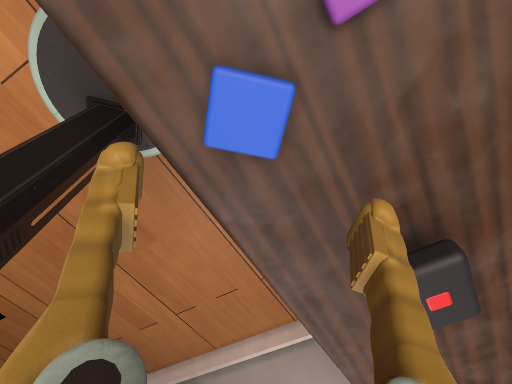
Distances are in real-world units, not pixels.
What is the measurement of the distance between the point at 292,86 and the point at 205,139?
7.4cm

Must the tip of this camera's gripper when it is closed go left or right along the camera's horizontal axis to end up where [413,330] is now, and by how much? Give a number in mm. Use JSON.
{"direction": "right", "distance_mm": 45}

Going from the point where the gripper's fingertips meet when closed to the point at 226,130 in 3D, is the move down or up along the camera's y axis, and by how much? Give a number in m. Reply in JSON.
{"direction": "up", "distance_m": 0.048}

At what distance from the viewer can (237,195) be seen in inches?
10.01

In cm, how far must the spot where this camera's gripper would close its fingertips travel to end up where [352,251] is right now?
5.2

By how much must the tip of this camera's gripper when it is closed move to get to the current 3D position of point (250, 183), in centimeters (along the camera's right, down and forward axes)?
(-0.4, -1.0, 11.2)

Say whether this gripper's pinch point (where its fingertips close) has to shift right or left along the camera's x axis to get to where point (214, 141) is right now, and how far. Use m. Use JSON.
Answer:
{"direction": "left", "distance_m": 0.031}

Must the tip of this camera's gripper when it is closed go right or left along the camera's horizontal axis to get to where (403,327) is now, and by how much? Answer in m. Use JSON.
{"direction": "right", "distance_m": 0.042}

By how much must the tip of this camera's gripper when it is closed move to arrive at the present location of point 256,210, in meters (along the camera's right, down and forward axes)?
(0.001, 0.015, 0.127)

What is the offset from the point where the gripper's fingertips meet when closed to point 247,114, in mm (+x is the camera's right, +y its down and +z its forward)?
(-5, -58, 69)

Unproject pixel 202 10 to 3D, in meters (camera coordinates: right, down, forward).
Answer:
(-0.034, -0.117, 0.182)

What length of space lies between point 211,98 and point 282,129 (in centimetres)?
5.6

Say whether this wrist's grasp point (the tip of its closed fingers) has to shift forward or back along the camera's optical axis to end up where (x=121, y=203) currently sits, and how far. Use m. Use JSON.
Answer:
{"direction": "back", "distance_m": 0.045}

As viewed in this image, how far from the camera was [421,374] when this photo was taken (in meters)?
0.068

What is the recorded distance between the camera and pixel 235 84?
0.636 feet

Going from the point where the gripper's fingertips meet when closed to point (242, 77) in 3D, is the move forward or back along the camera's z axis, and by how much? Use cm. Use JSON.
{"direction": "forward", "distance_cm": 5.6}

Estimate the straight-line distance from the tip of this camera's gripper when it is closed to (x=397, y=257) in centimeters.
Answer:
6.6

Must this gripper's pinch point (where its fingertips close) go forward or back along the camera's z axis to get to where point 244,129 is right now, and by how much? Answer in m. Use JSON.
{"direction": "forward", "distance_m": 0.075}

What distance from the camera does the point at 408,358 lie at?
7.2 centimetres

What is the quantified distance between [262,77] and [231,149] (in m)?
0.057
